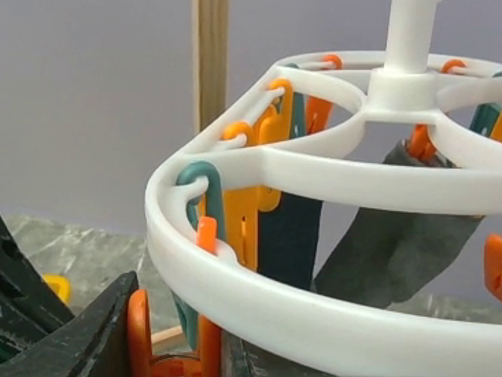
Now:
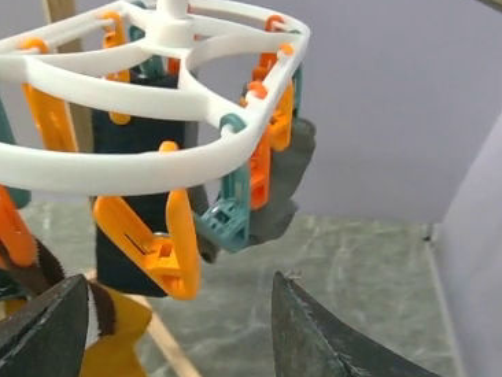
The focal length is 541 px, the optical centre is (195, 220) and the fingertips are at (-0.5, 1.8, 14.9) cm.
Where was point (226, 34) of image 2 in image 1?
[449, 86]
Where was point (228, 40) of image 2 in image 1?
[451, 93]
